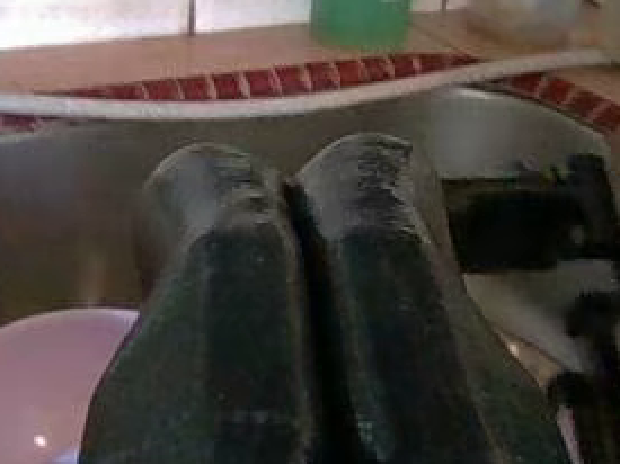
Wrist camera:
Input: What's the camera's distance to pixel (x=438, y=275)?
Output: Looks like 7.4 cm.
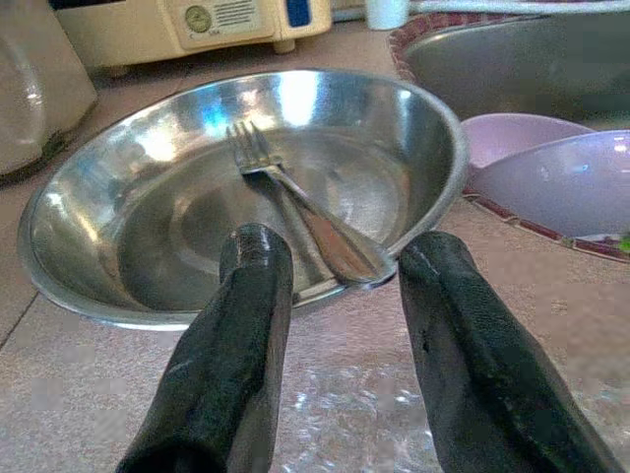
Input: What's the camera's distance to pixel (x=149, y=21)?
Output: Looks like 30.2 cm.
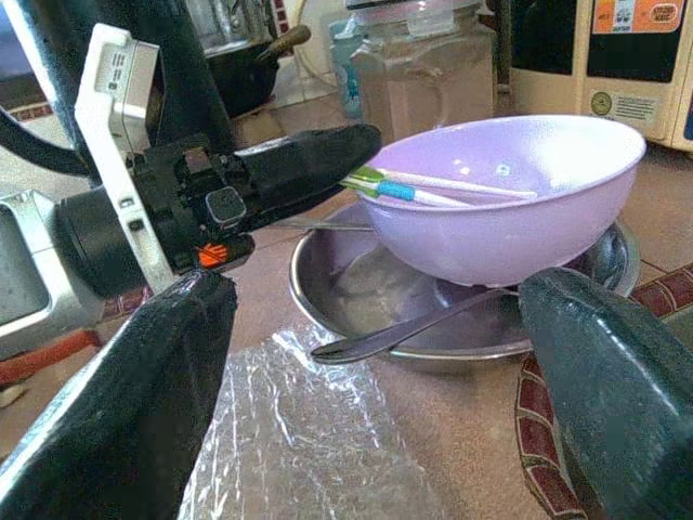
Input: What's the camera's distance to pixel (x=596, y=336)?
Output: Looks like 6.9 cm.
